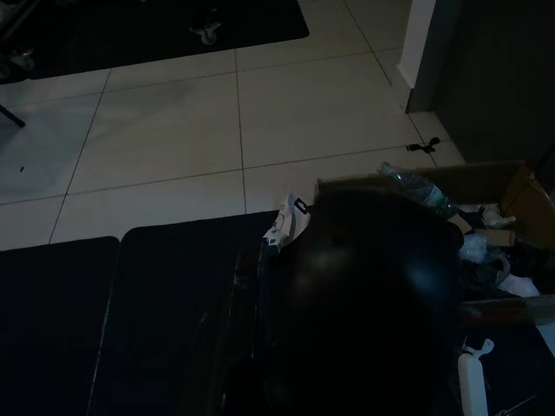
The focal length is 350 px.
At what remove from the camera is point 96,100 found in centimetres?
119.4

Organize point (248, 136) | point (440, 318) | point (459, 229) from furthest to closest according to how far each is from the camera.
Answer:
1. point (248, 136)
2. point (459, 229)
3. point (440, 318)

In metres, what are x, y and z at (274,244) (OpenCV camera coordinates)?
(-0.011, 0.069, 0.694)

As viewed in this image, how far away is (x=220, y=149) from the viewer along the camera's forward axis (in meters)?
0.980

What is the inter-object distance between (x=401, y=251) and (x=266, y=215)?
71.0 centimetres

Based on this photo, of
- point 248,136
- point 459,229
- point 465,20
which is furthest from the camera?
point 248,136

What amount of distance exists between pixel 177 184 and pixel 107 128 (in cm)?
38.2

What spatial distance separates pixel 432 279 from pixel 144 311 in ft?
2.259

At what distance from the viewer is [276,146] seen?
963mm

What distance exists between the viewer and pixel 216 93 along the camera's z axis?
114.5cm

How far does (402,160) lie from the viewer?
2.936 feet

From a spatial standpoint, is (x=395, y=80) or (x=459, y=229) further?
(x=395, y=80)

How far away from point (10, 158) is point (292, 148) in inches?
34.54

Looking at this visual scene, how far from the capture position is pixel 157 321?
0.667 meters

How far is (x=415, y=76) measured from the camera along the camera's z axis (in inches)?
36.35

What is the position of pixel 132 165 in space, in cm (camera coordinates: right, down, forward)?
(-42.2, -13.1, 98.0)

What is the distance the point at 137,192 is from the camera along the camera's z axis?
0.914 meters

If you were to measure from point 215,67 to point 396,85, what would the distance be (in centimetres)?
64.0

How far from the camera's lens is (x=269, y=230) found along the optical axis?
2.461 feet

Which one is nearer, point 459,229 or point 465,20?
point 459,229

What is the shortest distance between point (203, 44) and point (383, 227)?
1.440 m

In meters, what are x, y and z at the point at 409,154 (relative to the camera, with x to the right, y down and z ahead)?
(0.342, -0.148, 0.906)

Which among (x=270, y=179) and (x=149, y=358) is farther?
(x=270, y=179)
